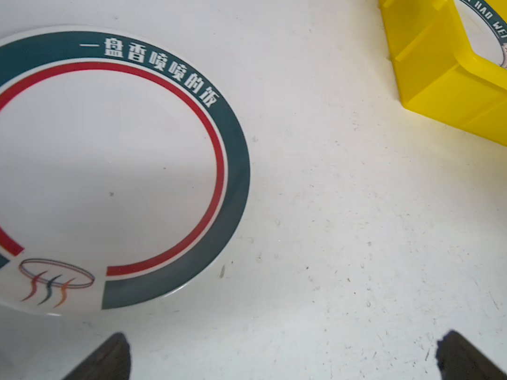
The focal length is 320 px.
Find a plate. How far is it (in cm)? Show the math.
Location: (76, 164)
Opposite edges: (53, 27), (98, 310)
Size in the image = sqrt((98 - 53)^2 + (310 - 27)^2) = 287 px
True size: about 17.2 cm
Depth = focal length * true size / size in the image = 320 * 17.2 / 287 = 19.2 cm
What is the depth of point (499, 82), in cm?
33.8
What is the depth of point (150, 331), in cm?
18.5
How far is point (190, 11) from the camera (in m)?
0.299
